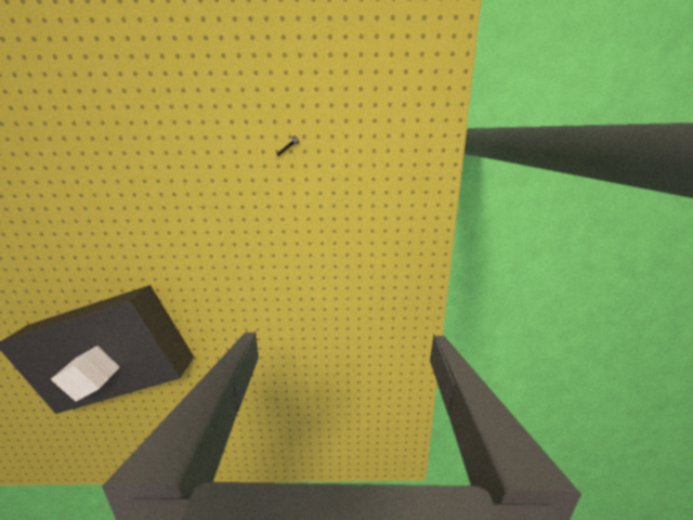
The box @ <112, 329> appears at a camera distance of thirty-nine centimetres.
Checking the bolt @ <288, 145> against point <559, 65>, the farther from the camera turns out to be point <559, 65>.
Between the box @ <112, 329> and point <420, 102>, the distance is forty-four centimetres.
The segment joining the block @ <86, 374> and the bolt @ <288, 145> has a length of thirty-four centimetres.
